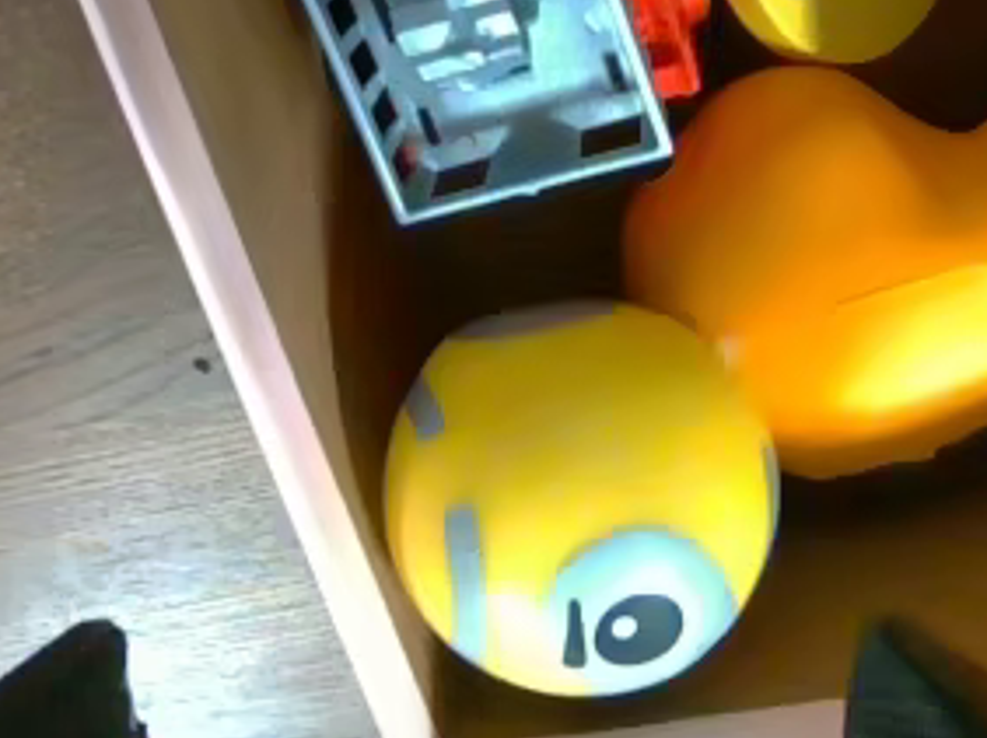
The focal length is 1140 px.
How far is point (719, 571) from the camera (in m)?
0.165
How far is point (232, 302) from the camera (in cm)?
14.2
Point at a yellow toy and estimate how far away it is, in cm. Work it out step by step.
Position in the image: (582, 480)
Opposite edges: (386, 500), (775, 500)
Span in pixels = 775 - 386 = 389 px
Real span ≈ 5.8 cm
Distance from the camera = focal length * real span / span in pixels = 1140 * 5.8 / 389 = 17.0 cm
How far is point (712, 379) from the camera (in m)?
0.172
